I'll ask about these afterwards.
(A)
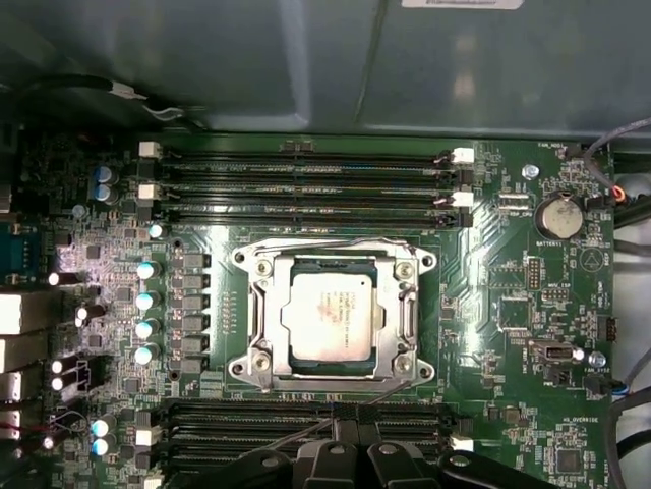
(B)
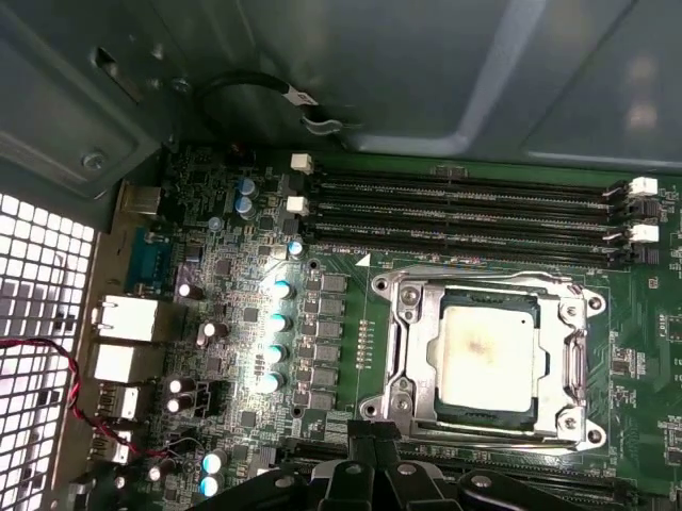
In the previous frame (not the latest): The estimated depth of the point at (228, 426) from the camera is 20 centimetres.
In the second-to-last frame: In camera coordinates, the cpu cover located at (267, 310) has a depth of 20 centimetres.
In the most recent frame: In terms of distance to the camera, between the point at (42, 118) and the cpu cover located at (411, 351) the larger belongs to the cpu cover located at (411, 351).
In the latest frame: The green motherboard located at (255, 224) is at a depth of 20 centimetres.
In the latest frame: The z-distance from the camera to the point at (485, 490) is 10 centimetres.
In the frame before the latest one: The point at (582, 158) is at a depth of 20 centimetres.
